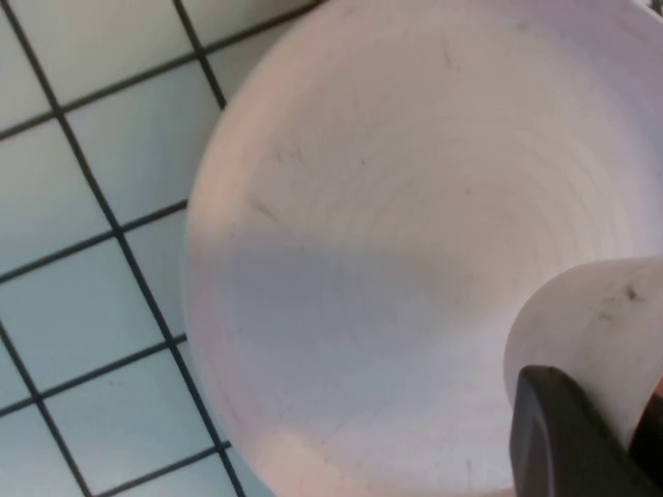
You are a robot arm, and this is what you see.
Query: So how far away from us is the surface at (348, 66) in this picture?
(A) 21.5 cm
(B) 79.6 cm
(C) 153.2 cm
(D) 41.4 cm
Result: A
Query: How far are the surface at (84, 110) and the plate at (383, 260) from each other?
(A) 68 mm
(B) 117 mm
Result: B
